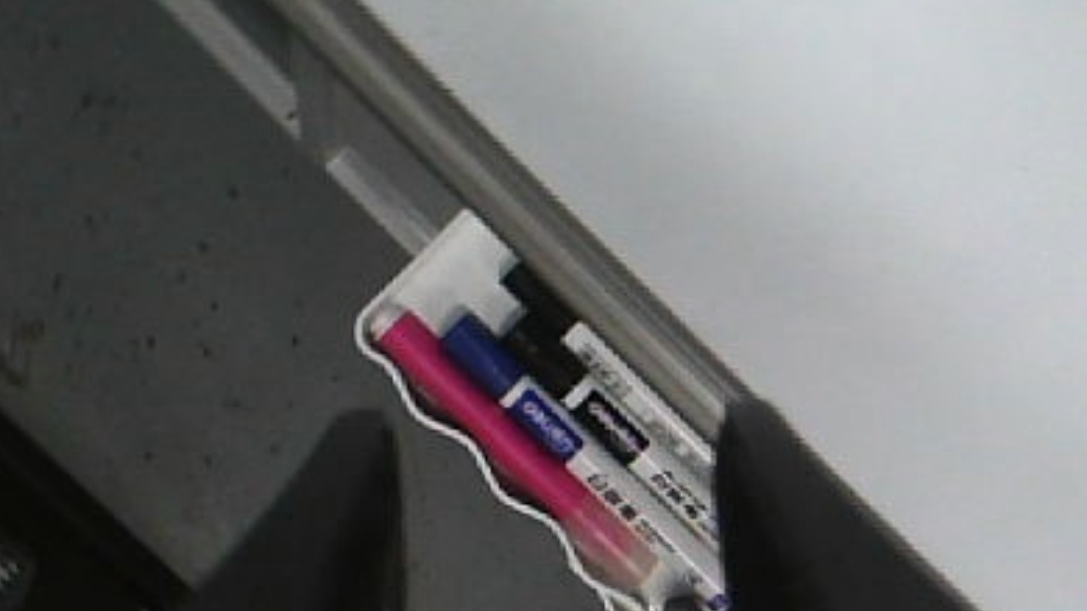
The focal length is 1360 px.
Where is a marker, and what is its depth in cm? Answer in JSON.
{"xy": [600, 537], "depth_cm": 48.0}
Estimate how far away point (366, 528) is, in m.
0.090
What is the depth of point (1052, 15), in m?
0.270
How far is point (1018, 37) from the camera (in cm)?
27.5
